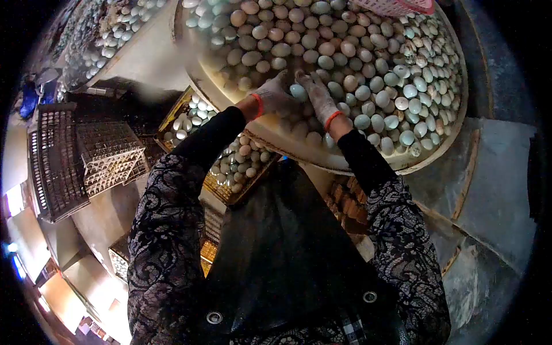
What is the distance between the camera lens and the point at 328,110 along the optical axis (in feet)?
1.14

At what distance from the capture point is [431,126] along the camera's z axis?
0.35 m

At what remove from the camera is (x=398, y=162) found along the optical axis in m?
0.39

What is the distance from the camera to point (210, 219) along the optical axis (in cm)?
134.6

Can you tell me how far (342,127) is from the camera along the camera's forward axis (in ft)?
1.15

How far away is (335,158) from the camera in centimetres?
39.8

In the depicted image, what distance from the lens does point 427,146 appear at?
0.37m

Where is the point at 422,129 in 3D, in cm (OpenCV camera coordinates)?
(44.0, -14.0, 36.0)

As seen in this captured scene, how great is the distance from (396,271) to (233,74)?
0.50 meters

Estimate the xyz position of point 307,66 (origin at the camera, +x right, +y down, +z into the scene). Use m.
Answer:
(0.091, -0.286, 0.382)

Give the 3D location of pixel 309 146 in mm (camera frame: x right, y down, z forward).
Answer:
(87, -73, 407)

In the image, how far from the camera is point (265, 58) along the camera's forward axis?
377mm

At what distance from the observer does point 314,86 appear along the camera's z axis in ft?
1.15
